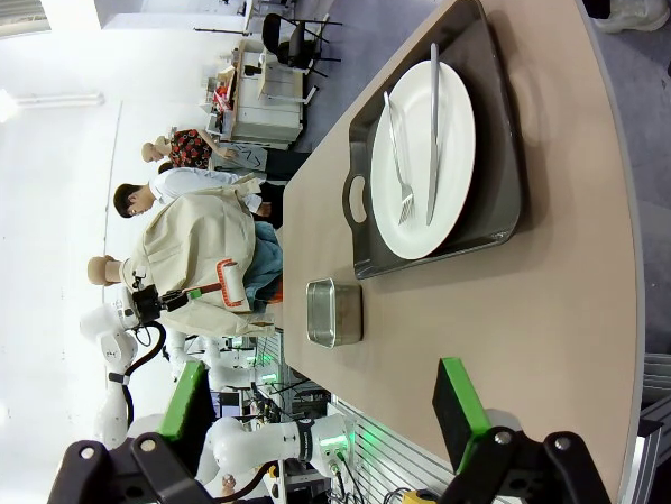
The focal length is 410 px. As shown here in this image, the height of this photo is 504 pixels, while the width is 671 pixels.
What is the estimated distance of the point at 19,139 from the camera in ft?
10.885

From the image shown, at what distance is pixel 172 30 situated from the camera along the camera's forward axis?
3.425 meters

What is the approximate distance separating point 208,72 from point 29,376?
3.756m

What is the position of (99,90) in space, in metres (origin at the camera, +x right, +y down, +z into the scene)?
(-2.551, -1.771, 3.659)

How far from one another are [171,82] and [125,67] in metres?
0.545

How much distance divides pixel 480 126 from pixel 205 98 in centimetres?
425.0

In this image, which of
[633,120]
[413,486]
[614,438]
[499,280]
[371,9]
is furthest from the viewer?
[371,9]

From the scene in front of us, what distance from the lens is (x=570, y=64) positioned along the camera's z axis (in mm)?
292

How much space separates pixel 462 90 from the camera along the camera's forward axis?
41.4cm

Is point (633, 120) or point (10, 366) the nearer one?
point (633, 120)

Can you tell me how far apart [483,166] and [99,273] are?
72.50 inches

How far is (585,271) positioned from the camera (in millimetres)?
289

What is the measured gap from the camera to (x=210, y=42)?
11.996 ft

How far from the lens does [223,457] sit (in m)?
0.972

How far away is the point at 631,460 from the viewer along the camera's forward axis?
0.730ft

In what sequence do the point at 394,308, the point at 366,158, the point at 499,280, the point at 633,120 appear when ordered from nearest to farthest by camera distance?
the point at 499,280
the point at 394,308
the point at 366,158
the point at 633,120

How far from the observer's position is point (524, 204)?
1.183 feet

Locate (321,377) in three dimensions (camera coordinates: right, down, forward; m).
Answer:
(-0.033, 0.296, 0.930)

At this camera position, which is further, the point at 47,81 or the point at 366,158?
the point at 47,81

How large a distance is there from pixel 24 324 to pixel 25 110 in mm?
2318

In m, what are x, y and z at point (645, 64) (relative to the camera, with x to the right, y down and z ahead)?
(0.945, -0.577, 0.882)

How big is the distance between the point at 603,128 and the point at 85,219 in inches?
170.25

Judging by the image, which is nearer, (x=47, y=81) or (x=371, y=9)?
(x=371, y=9)
